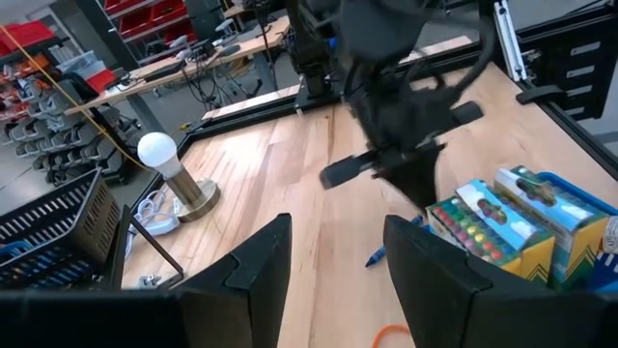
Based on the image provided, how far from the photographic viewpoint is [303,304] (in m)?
0.341

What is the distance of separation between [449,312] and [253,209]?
1.514 ft

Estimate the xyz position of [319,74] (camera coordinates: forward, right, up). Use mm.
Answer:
(701, 17, 229)

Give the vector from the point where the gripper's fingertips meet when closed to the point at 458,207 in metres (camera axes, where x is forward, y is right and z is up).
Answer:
(0.135, 0.105, -0.005)

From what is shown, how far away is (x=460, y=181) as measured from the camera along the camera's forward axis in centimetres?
40.4

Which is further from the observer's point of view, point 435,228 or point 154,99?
point 154,99

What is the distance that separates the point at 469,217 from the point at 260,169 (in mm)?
428

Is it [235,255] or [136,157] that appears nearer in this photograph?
[235,255]

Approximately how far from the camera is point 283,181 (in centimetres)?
54.4

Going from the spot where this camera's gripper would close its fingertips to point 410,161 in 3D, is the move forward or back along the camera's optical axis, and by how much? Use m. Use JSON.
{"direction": "forward", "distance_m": 0.197}

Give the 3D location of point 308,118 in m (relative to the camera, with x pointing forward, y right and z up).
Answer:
(0.702, -0.007, 0.131)

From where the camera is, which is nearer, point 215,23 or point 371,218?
point 371,218

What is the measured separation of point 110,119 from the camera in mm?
2768

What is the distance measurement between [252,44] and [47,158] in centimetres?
233.8

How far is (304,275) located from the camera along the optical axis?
1.220ft

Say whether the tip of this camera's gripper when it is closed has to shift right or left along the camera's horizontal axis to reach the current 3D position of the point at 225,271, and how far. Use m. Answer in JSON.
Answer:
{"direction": "left", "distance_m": 0.029}

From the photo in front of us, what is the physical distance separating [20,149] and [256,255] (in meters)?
3.749

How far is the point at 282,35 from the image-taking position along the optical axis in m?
1.882

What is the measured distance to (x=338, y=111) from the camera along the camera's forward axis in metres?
0.677

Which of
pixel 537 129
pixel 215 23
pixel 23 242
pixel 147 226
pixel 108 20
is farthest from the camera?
pixel 108 20

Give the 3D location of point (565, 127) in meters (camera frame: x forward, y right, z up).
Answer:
(0.417, 0.341, 0.067)

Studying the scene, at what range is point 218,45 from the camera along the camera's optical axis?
2.179 metres

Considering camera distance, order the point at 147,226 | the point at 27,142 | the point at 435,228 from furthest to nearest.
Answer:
the point at 27,142 > the point at 147,226 > the point at 435,228

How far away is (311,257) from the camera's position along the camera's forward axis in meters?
0.390

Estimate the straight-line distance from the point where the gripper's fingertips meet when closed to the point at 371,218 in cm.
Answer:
30.5

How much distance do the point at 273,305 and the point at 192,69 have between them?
214.2 centimetres

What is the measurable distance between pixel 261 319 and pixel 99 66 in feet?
9.718
